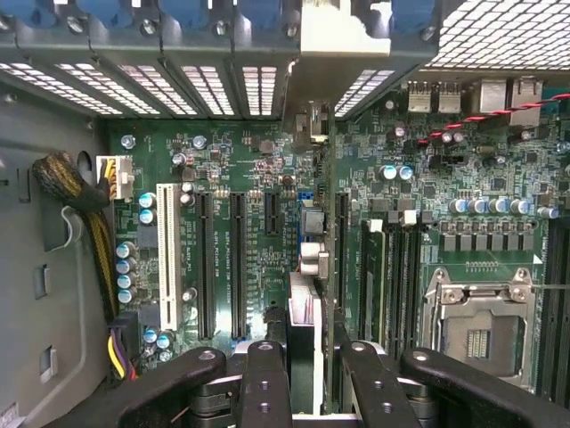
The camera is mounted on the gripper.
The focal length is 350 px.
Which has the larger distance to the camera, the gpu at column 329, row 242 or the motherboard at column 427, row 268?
The farther one is the motherboard.
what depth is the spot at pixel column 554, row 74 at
Somewhere near 182 mm.
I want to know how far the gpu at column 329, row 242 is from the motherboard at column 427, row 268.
approx 122 mm
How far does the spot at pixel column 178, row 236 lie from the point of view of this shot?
Roughly 207 mm from the viewpoint.
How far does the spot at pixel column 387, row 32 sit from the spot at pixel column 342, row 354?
Best guess: 97 mm.
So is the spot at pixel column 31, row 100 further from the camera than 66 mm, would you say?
Yep.
